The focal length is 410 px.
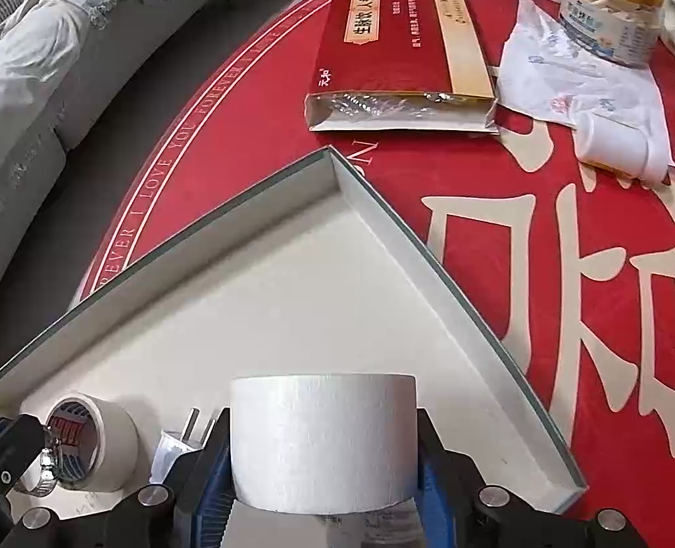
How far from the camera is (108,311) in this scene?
20.8cm

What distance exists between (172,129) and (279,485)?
0.997ft

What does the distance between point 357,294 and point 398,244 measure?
3.3 cm

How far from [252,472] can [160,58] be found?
1420 mm

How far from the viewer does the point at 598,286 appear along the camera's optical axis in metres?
0.192

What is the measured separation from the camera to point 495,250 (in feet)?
0.689

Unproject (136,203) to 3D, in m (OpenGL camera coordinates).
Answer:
(-0.144, 0.054, -0.266)

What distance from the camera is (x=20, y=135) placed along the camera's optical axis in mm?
598

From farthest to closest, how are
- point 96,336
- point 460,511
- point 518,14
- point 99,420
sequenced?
point 518,14
point 96,336
point 99,420
point 460,511

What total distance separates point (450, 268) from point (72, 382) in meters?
0.235

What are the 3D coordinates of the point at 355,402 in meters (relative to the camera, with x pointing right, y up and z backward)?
(0.004, -0.026, -0.078)

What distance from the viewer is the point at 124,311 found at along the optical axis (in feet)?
0.707

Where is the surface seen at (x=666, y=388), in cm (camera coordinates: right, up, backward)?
(17.9, -5.6, -16.0)

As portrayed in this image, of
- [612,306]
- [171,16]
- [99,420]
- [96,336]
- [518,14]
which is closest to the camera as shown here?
[99,420]

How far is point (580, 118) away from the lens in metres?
0.219

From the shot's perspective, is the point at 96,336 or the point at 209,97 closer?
the point at 96,336

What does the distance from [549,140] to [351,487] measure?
0.259 meters

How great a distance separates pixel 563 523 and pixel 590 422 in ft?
0.418

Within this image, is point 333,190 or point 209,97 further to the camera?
point 209,97

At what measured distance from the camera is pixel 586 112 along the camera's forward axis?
208 millimetres

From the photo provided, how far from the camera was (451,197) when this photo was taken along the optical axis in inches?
9.01

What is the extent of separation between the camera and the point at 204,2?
104.5 centimetres

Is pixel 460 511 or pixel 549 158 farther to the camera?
pixel 549 158
